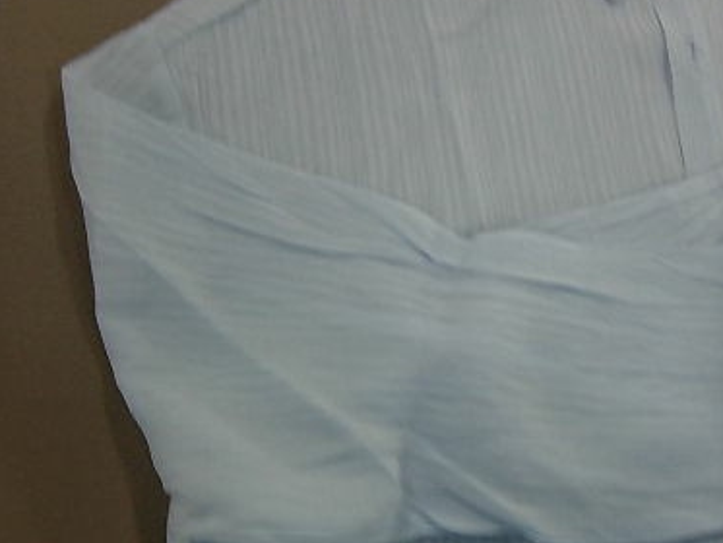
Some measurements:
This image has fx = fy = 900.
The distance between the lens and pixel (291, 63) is 417mm.
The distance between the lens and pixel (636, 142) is 429mm.
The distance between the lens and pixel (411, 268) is 400mm.
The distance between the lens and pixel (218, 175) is 397mm.
